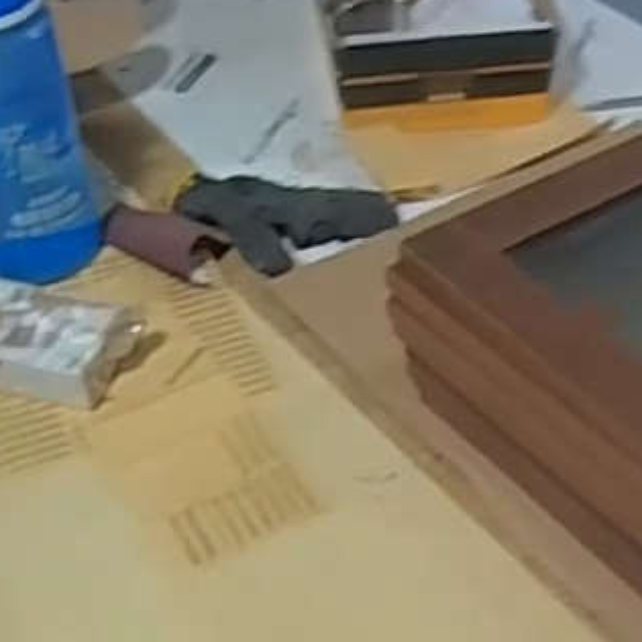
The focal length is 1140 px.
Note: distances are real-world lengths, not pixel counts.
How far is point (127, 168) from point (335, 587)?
1.627 ft

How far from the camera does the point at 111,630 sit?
68.7cm

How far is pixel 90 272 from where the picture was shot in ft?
3.033

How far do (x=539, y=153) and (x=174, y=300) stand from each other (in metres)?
0.380

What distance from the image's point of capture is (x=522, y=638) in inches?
25.79

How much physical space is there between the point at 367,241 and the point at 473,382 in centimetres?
27.6

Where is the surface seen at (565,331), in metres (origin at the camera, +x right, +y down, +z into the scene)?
(0.151, 0.006, 0.698)

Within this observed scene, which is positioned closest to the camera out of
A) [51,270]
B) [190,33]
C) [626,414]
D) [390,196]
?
[626,414]

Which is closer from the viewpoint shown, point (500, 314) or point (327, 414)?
point (500, 314)

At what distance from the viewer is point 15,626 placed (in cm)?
69.7

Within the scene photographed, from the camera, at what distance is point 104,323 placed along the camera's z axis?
0.835 m

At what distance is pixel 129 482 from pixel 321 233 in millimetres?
307

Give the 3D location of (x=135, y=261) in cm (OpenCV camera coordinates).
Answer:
(-15.0, -4.8, 93.4)

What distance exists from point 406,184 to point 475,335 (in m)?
0.359

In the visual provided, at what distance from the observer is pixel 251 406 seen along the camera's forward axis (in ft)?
2.671

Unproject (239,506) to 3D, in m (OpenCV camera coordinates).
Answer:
(-0.053, 0.120, 0.745)

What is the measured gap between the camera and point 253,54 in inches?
48.53

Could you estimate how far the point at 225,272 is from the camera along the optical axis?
92.3 cm

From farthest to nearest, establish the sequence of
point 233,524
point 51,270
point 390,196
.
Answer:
point 390,196 → point 51,270 → point 233,524

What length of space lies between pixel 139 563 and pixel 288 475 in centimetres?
11.4

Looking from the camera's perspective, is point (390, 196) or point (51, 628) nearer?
point (51, 628)

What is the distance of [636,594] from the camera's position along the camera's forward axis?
0.690 metres

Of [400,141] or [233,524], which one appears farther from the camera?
[400,141]
